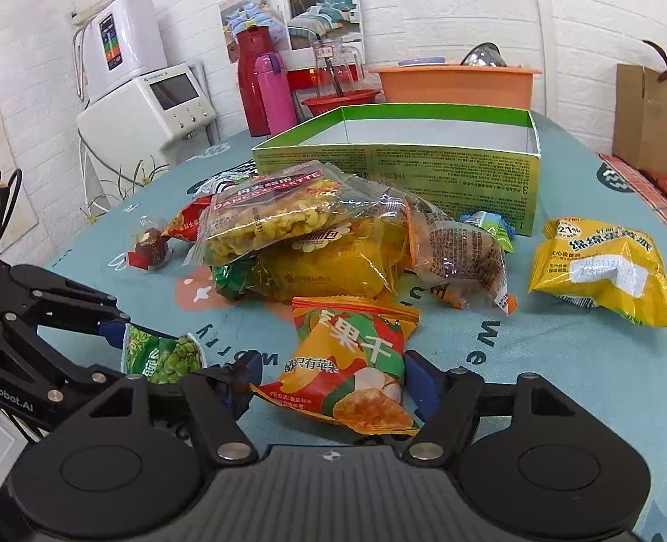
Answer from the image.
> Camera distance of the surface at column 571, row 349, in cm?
14.3cm
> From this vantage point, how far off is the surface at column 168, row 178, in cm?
63.2cm
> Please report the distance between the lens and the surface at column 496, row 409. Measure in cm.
8.1cm
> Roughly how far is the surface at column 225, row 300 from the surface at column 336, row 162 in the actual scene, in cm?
15.4cm
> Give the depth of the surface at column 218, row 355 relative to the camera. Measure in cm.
19.2cm
